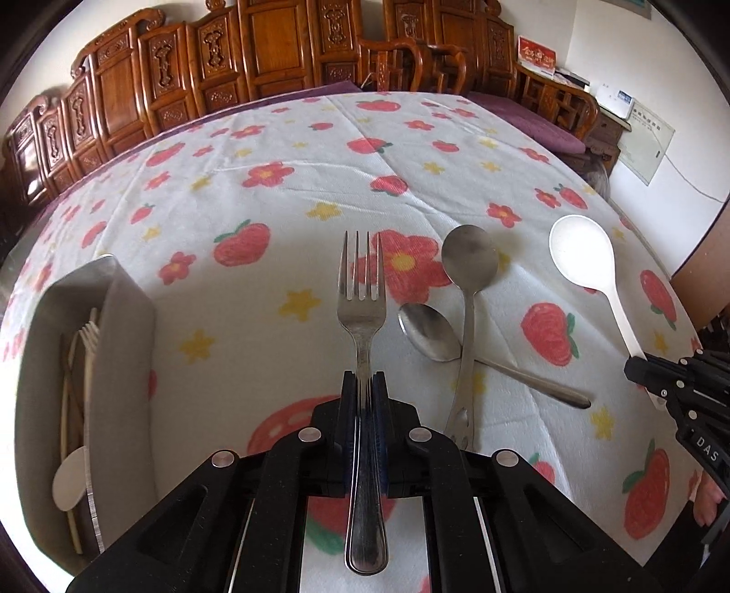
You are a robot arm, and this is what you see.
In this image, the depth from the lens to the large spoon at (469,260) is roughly 18.0cm.
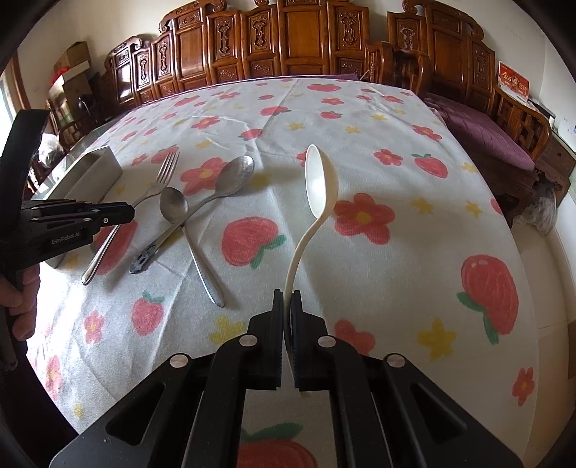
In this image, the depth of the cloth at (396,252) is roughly 15.8cm.
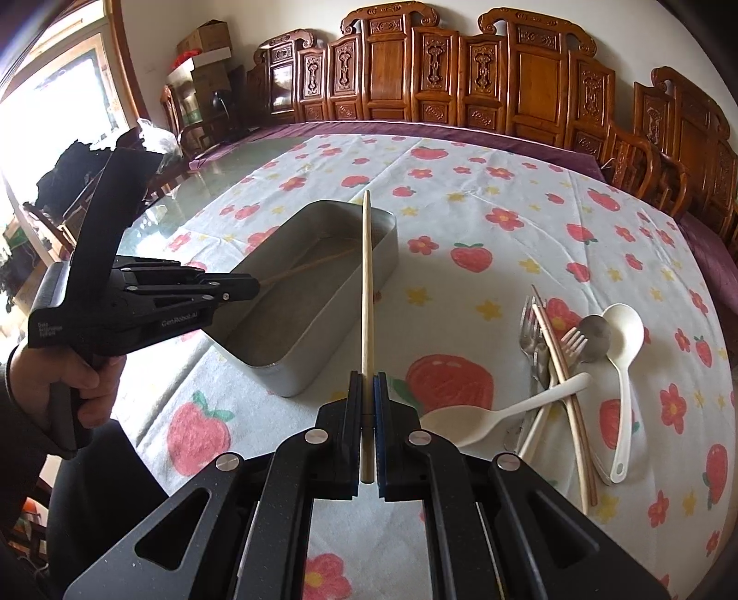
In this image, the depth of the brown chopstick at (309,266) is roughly 32.9cm.
